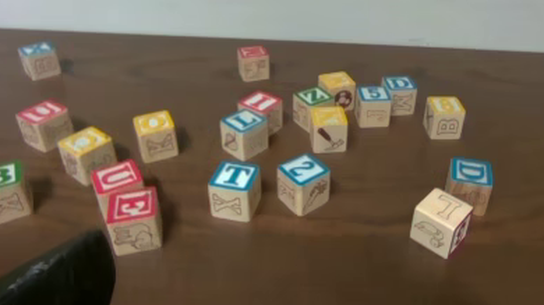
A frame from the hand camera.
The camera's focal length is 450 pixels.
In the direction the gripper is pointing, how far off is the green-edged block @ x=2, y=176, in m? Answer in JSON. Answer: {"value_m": 0.192}
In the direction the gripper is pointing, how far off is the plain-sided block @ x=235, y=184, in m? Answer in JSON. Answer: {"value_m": 0.195}
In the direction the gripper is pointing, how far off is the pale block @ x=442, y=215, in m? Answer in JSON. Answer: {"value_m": 0.176}
